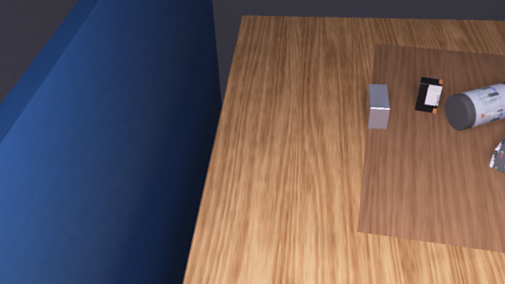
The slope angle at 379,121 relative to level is 90 degrees.
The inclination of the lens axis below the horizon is 41 degrees.
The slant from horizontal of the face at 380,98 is 0 degrees.
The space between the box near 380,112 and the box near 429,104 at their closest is 5.0 cm.
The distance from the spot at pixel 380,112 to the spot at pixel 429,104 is 10.0 cm.
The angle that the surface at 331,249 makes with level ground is 0 degrees.
